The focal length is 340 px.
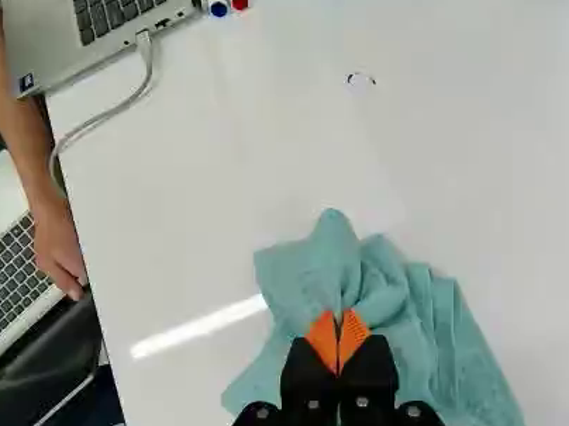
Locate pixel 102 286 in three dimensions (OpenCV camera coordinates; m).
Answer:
(-0.167, 0.069, 0.330)

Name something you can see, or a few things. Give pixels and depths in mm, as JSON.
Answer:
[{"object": "towel", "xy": [442, 374], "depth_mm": 182}]

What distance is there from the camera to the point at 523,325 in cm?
21.1

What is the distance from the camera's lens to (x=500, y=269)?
0.747 feet

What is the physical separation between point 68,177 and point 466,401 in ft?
1.346

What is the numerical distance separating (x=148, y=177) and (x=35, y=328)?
0.380 metres

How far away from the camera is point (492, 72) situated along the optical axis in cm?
27.6

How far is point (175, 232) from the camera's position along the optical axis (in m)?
0.322

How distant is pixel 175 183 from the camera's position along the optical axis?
337 mm

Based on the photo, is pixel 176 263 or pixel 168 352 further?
pixel 176 263

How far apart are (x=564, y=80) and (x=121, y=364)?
439 mm

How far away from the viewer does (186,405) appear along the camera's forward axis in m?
0.270

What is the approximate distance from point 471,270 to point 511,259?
3.1cm

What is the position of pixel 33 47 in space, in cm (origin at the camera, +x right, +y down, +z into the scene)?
(-26.7, -17.5, 43.0)

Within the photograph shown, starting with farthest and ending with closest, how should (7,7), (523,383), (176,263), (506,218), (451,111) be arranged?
(7,7) → (176,263) → (451,111) → (506,218) → (523,383)

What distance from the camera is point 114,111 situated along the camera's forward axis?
38.4 cm

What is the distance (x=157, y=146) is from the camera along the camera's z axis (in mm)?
356

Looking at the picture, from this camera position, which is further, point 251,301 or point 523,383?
point 251,301
